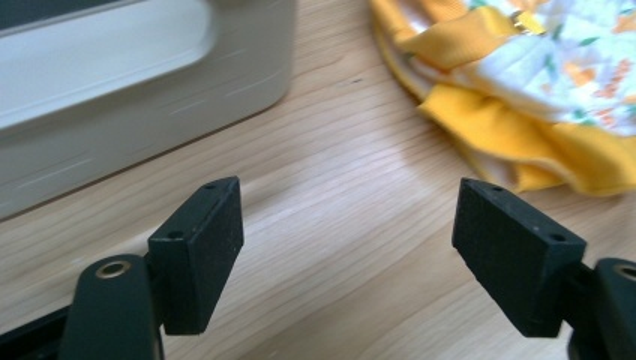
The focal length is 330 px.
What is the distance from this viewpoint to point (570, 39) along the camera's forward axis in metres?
0.197

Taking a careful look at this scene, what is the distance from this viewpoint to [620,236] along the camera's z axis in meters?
0.154

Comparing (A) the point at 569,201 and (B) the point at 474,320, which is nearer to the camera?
(B) the point at 474,320

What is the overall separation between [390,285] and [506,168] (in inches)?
3.07

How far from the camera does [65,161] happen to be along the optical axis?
124 mm

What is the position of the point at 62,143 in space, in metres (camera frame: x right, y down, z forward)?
(-0.093, -0.013, 0.117)

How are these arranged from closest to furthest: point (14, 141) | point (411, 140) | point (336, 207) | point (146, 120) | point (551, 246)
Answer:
1. point (551, 246)
2. point (14, 141)
3. point (146, 120)
4. point (336, 207)
5. point (411, 140)

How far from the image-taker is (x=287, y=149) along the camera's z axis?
0.537 feet

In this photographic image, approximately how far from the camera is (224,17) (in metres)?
0.112

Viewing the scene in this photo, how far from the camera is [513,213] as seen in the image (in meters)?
0.076

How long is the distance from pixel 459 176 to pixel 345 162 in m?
0.058

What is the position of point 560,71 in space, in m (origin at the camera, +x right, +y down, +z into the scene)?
(0.117, -0.053, 0.156)

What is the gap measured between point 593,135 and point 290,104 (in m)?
0.138

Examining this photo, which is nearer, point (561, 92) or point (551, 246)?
point (551, 246)

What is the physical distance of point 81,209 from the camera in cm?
14.0

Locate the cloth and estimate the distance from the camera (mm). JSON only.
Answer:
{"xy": [540, 83], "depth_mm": 144}

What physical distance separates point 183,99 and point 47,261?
0.085 meters

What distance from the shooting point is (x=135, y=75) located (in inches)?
4.37
